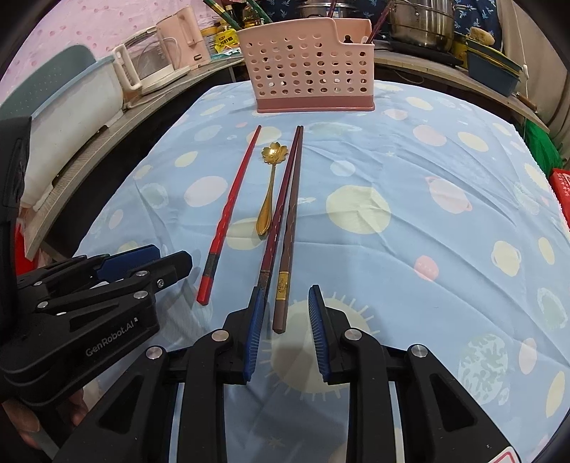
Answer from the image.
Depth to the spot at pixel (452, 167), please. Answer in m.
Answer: 0.178 m
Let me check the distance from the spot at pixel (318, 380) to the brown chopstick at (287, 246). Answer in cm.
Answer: 9.4 cm
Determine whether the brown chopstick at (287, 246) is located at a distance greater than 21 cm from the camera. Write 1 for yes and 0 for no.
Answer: 0
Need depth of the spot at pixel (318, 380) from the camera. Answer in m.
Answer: 0.107 m
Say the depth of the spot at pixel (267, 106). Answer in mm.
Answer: 300 mm
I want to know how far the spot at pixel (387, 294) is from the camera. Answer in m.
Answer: 0.128 m
